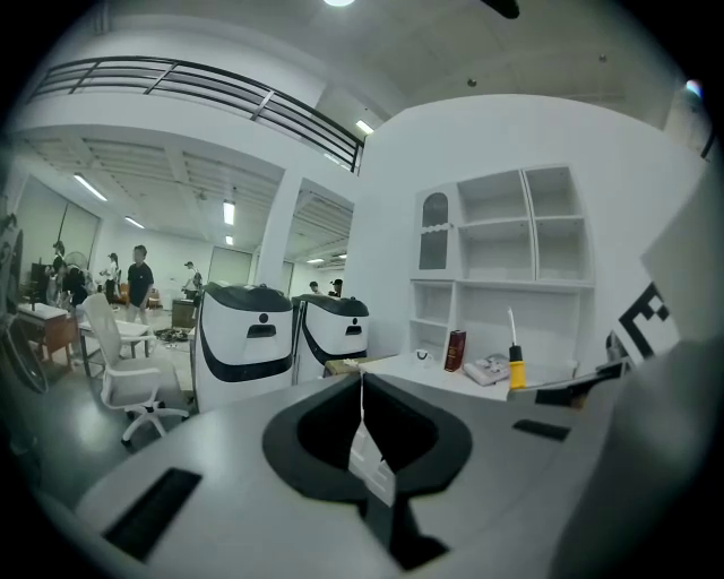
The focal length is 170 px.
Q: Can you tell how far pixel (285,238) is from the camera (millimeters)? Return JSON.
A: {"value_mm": 1690}
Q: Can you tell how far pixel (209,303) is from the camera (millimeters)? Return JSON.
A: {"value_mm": 737}
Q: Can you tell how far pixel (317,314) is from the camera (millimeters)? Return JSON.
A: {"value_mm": 1236}
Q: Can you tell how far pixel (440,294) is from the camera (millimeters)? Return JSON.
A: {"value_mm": 1178}
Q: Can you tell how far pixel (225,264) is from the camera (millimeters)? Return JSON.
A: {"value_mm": 4762}
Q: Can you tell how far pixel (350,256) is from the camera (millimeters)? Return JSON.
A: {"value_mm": 2161}
